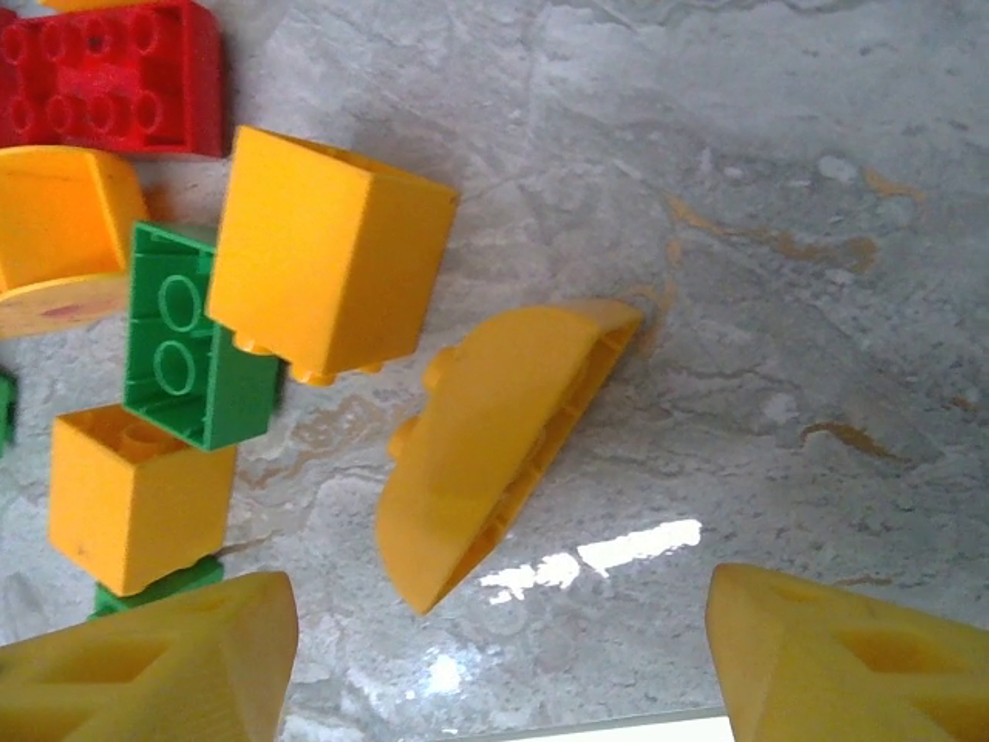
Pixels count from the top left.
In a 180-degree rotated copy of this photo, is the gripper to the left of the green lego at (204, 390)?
Yes.
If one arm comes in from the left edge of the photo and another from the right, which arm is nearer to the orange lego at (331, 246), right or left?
Left.
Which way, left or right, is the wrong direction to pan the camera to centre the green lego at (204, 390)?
Right.
